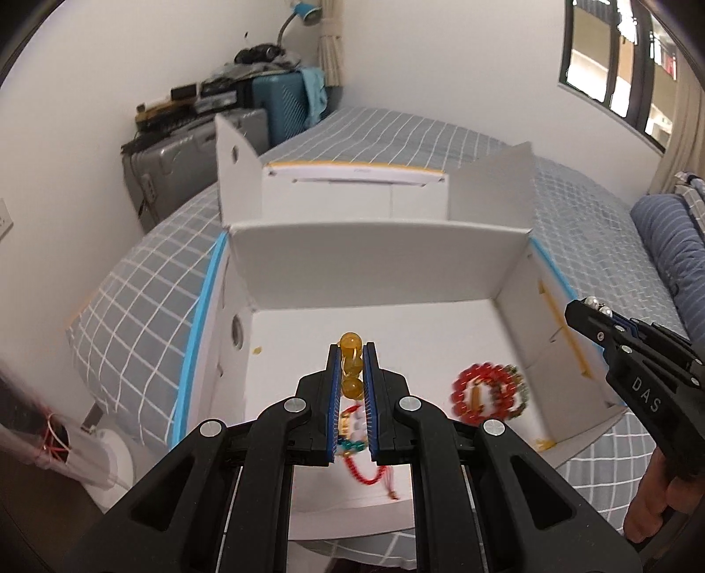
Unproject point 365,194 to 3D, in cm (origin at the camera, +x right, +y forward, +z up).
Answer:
(2.7, 45.4, 16.5)

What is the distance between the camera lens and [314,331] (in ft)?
0.977

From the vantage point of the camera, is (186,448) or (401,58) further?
(401,58)

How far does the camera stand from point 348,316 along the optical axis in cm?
31.4

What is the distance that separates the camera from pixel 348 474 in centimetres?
19.8

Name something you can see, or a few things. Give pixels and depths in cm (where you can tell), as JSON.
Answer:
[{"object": "red bead bracelet", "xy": [480, 392]}, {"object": "open white cardboard box", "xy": [441, 282], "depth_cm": 31.1}]

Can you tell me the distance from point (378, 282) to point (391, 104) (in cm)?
112.4

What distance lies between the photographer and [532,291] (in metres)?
0.269

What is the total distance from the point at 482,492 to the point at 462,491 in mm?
14

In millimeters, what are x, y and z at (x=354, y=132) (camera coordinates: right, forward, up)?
(18, 895, 583)

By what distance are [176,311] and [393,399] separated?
317 millimetres

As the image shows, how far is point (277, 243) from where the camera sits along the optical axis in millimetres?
242

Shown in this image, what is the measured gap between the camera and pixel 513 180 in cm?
28.9

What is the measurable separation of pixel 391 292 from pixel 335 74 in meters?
1.084

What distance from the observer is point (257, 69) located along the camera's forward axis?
2.257ft

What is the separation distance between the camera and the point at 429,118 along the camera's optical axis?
3.316 feet

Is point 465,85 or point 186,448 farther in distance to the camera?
point 465,85

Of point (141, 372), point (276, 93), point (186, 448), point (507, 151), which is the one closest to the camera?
point (186, 448)
